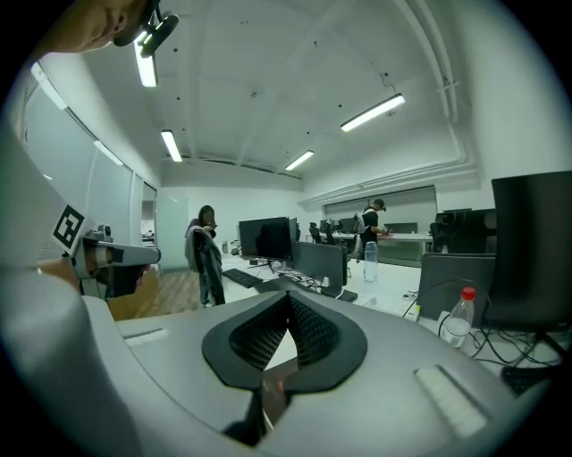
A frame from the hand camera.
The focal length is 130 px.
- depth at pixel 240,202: 4.18m.
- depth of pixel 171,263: 2.99m.
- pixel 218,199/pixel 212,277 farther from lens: Pixel 218,199.
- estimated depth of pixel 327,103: 1.99m.
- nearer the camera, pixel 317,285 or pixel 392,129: Pixel 317,285.
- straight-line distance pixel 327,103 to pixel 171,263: 5.36m.
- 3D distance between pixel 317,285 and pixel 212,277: 0.65m.
